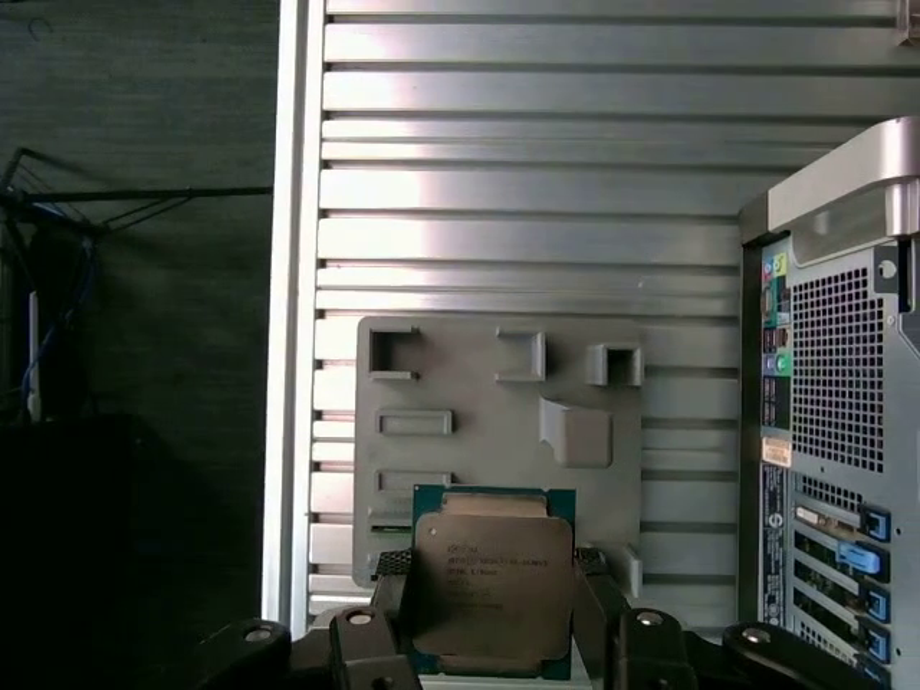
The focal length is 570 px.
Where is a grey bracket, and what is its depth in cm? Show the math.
Location: (614, 365)
Endpoints: (587, 365), (643, 365)
Size in pixels = 643 − 587 = 56 px
Real size ≈ 4.0 cm
Distance from the camera = focal length × real size ÷ size in pixels = 570 × 4.0 ÷ 56 = 40.7 cm
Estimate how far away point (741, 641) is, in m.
0.10
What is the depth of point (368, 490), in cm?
43.5
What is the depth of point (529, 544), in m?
0.15
